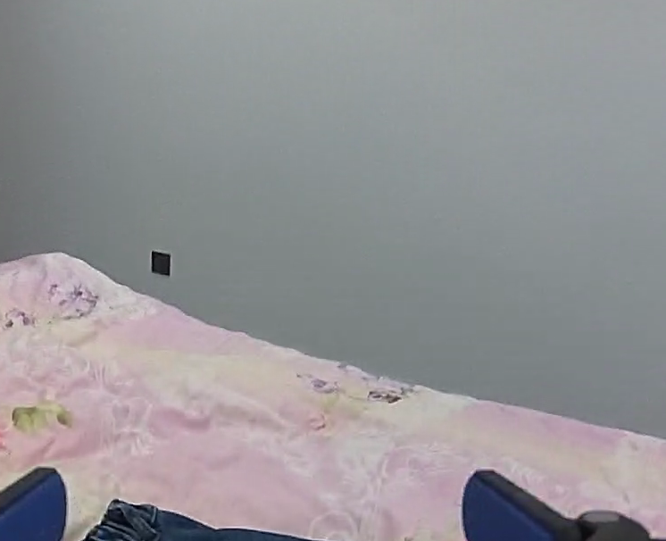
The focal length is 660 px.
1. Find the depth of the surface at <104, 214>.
263 cm
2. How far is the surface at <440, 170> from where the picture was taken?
205 cm
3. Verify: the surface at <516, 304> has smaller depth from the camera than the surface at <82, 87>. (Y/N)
Y
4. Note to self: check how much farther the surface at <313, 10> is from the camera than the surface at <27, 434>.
131 cm
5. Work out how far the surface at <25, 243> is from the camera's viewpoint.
287 cm
